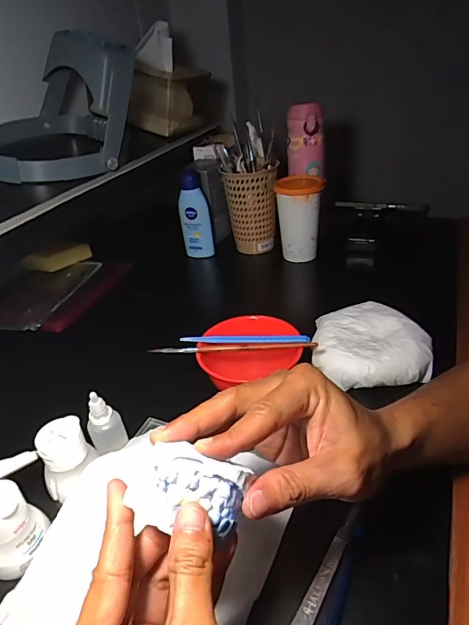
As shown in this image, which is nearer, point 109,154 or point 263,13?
point 109,154

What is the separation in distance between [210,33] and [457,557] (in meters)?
1.200

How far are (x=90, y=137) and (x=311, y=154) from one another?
36.6 centimetres

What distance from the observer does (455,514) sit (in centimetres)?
33.3

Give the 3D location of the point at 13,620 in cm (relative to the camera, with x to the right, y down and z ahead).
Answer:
(-14.2, 19.7, 27.8)

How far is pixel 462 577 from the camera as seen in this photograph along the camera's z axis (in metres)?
0.295

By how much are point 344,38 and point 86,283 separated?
691 millimetres

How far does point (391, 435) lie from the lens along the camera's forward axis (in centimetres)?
28.9

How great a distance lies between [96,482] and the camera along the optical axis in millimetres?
364

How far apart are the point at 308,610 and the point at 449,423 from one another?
0.162m

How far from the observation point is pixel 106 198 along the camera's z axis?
2.478 ft

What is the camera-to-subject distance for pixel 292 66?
106.7 cm

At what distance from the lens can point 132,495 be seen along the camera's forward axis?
23.1 cm

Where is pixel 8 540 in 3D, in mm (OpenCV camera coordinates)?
(-166, 167, 318)

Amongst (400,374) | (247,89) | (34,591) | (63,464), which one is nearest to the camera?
(34,591)

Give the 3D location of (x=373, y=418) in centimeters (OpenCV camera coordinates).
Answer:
(9.2, 7.1, 28.8)

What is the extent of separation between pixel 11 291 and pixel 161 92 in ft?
1.383

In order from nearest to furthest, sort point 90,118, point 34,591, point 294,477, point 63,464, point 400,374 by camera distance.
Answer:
point 294,477
point 34,591
point 63,464
point 400,374
point 90,118

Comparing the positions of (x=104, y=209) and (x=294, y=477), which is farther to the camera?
(x=104, y=209)

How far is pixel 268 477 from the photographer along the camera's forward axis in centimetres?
24.8

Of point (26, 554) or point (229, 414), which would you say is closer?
point (229, 414)

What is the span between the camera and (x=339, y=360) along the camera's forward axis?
45.1 cm

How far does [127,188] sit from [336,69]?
61.0cm
